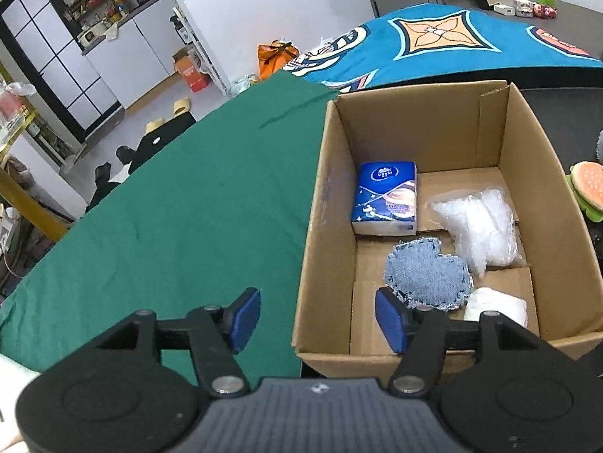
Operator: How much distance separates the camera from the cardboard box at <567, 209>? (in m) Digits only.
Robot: 0.131
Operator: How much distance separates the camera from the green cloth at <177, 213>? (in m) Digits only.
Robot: 0.408
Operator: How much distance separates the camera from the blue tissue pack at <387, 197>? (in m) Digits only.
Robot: 0.246
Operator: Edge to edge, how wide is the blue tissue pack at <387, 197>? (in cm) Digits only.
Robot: 5.2
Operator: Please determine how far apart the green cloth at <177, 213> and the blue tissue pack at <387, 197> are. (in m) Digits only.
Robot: 0.303
